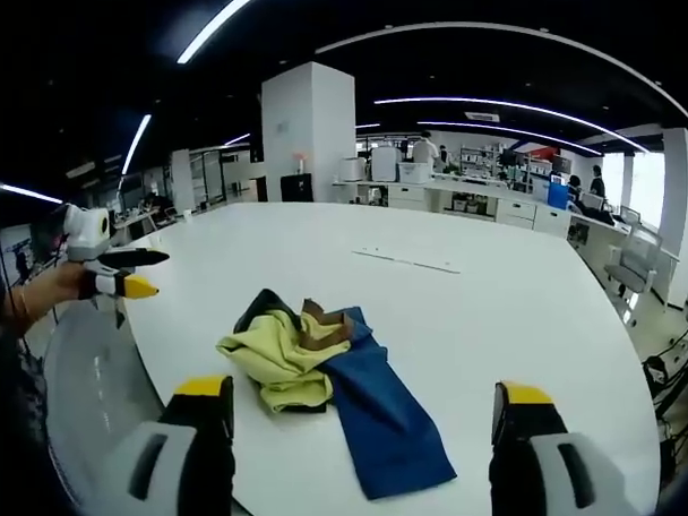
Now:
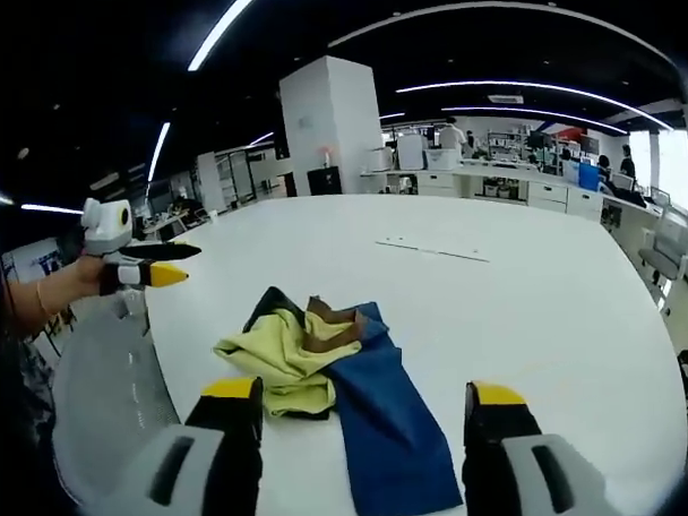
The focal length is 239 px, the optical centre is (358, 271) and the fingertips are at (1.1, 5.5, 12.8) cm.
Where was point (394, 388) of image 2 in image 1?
[385, 382]
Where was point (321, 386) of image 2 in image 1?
[318, 381]
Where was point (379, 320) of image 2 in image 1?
[363, 323]
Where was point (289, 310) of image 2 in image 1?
[284, 311]
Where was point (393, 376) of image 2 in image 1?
[382, 371]
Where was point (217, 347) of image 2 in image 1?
[220, 345]
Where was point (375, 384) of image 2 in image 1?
[368, 379]
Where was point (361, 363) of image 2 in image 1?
[353, 361]
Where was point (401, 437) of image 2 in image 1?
[396, 425]
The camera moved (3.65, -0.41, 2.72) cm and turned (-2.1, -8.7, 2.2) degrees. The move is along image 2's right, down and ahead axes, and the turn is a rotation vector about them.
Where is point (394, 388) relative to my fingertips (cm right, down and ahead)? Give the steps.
Same point in image 1: (385, 382)
Lens distortion: small
With the camera's turn undone = (385, 382) rotated by (2.1, 8.7, -2.2) degrees = (426, 373)
Shift in x = 426 - 394 = 32 px
Pixels from centre = 426 - 358 = 68 px
Depth = (focal length * move right - pixels from centre * move ahead) / shift = (239 * 3.65 - 68 * 2.72) / 32 = (872.35 - 184.96) / 32 = 687.39 / 32 = 21.5 cm
Right of the camera: about 3.5 cm
Down from the camera: about 11.6 cm
Offset = (right, down, depth) - fingertips = (3.5, 11.6, 21.5) - (1.1, 5.5, 12.8) = (2.4, 6.1, 8.7) cm
Is that point where the fingertips would close? no
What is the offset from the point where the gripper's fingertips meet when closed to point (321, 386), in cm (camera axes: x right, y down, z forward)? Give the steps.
Same point in image 1: (318, 381)
Lens distortion: small
With the camera's turn undone = (318, 381) rotated by (2.1, 8.7, -2.2) degrees = (359, 370)
Shift in x = 359 - 321 = 38 px
Pixels from centre = 359 - 358 = 1 px
Depth = (focal length * move right - pixels from centre * move ahead) / shift = (239 * 3.65 - 1 * 2.72) / 38 = (872.35 - 2.72) / 38 = 869.63 / 38 = 22.9 cm
Right of the camera: about -3.9 cm
Down from the camera: about 12.1 cm
Offset = (right, down, depth) - fingertips = (-3.9, 12.1, 22.9) - (1.1, 5.5, 12.8) = (-5.0, 6.6, 10.1) cm
Is that point where the fingertips would close? no
